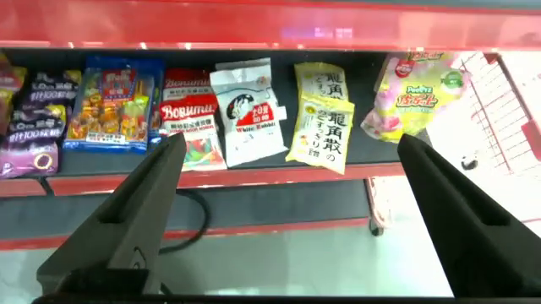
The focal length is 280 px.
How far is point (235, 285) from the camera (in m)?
0.935
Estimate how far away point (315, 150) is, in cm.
60.8
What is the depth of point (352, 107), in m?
0.676
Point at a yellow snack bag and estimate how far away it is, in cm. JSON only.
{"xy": [324, 125], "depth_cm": 64.1}
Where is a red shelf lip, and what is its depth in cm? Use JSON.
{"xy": [96, 184], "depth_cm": 56.4}
